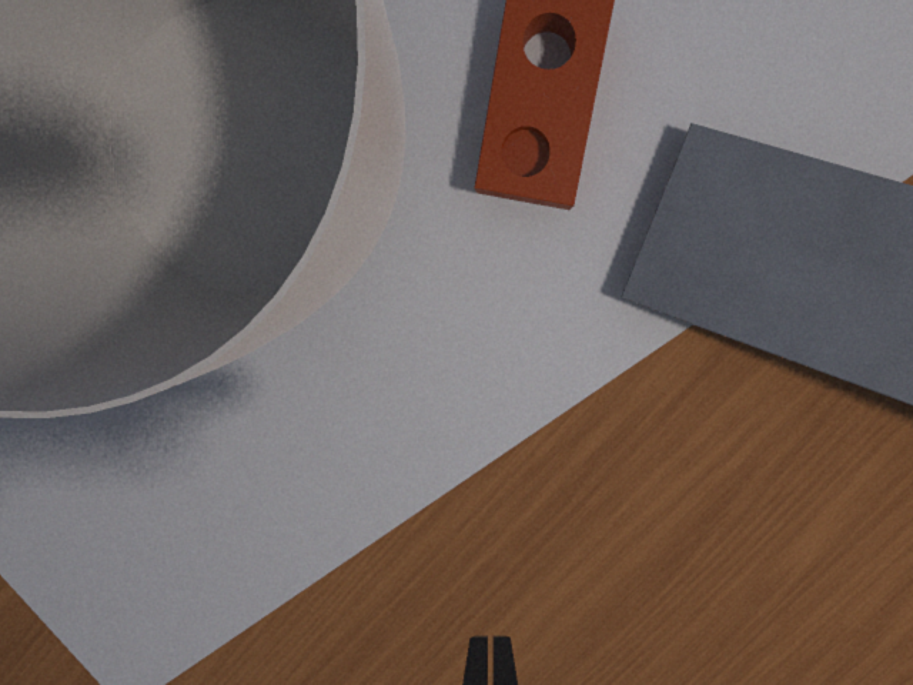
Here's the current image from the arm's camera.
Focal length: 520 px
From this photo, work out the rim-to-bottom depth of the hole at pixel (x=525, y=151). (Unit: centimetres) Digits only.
0.6
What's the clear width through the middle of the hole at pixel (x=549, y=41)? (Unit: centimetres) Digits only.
2.2
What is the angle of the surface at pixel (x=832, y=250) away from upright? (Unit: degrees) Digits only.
76
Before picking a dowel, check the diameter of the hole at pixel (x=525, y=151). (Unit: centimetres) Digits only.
2.1
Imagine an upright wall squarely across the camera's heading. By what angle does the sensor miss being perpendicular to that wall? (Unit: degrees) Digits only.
11
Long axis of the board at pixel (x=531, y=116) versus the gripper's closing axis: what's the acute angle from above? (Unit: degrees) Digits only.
80
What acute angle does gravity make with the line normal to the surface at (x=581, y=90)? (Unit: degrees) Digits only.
0
